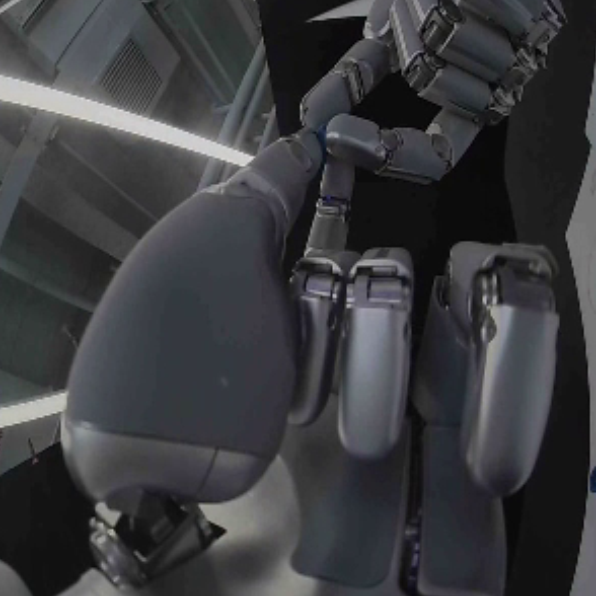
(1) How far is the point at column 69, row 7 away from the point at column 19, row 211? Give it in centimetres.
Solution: Estimated: 127 cm.
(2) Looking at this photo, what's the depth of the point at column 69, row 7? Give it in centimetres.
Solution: Approximately 101 cm.
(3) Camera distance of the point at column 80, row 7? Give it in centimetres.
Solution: 107 cm, roughly.
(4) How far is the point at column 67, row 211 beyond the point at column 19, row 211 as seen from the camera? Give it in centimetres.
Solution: 29 cm behind.
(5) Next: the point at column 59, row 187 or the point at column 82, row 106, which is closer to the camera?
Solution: The point at column 82, row 106 is the nearer one.
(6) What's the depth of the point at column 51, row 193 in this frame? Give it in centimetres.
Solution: That's 139 cm.
